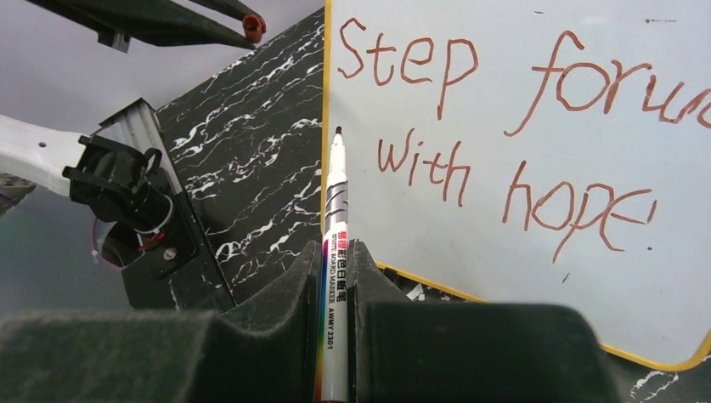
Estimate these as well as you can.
The spot at pixel 198,251 lies at roughly 503 mm from the camera.
The segment joining the bare marker at 336,201 and the spot at pixel 356,268 has a length of 52 mm.
The bare marker at 336,201 has a depth from the camera of 154 mm.
The camera sees the spot at pixel 183,297 at a depth of 473 mm.
Of the spot at pixel 356,268 and the spot at pixel 631,231, the camera is farther from the spot at pixel 631,231.
The estimated distance from the spot at pixel 370,147 to the spot at pixel 317,161 is 192 mm.
